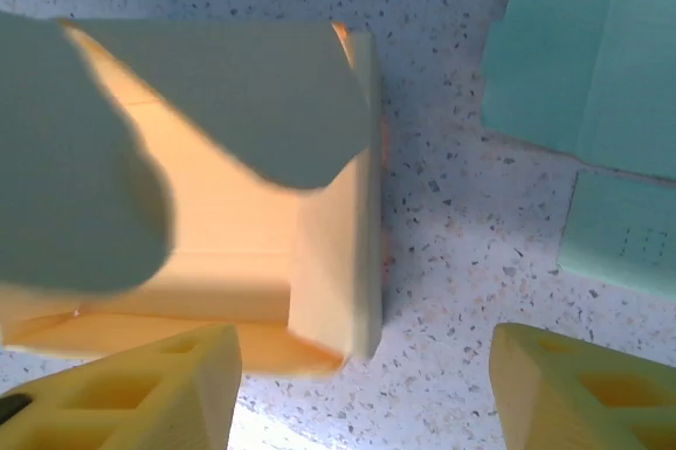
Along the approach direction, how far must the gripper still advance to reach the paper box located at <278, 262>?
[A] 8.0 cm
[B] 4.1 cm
[A] 8.0 cm
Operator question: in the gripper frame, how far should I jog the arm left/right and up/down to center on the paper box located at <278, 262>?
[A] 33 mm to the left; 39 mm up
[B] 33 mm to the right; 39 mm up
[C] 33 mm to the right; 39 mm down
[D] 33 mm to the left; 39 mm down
[D] 33 mm to the left; 39 mm down
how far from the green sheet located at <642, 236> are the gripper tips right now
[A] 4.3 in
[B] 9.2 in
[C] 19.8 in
[A] 4.3 in
